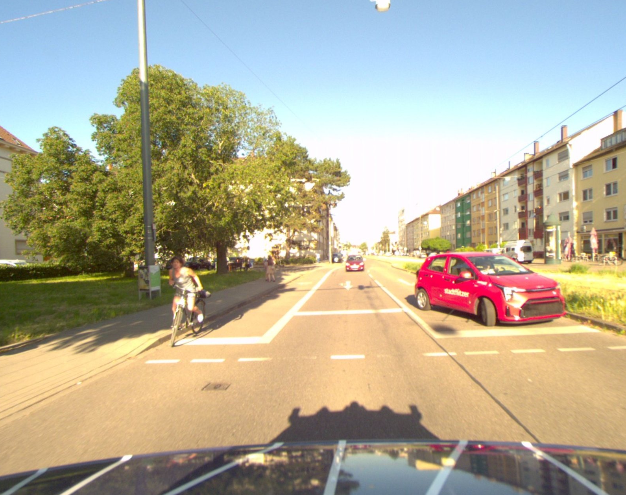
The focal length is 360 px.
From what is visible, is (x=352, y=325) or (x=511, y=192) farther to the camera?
(x=511, y=192)

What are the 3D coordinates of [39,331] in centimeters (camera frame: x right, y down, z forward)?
(-584, 184, 826)

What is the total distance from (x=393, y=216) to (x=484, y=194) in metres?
33.1

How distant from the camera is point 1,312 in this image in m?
11.3

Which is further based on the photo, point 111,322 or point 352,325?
point 111,322

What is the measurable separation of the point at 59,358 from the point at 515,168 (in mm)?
69472

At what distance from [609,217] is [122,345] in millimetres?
49770

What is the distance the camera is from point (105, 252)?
2120 centimetres

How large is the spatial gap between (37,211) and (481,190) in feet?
246

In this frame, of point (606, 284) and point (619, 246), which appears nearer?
point (606, 284)

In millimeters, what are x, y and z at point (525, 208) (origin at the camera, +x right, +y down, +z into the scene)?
(38221, -6895, 61050)

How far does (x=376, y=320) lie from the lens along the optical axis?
27.9 feet

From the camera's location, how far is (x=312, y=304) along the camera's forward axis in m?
12.4

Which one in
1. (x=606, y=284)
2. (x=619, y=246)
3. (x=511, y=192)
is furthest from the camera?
(x=511, y=192)

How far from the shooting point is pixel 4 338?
7.46 meters

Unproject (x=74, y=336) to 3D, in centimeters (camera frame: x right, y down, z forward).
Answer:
(-472, 181, 760)

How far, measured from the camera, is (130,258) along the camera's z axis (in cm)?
2744

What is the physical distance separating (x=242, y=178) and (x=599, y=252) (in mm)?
44044

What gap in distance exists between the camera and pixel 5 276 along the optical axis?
24944mm

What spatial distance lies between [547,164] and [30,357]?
60.7m

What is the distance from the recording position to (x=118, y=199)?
25.3 meters

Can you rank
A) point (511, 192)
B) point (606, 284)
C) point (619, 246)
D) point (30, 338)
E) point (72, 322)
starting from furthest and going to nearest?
point (511, 192) → point (619, 246) → point (606, 284) → point (72, 322) → point (30, 338)

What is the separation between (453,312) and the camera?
26.2 ft
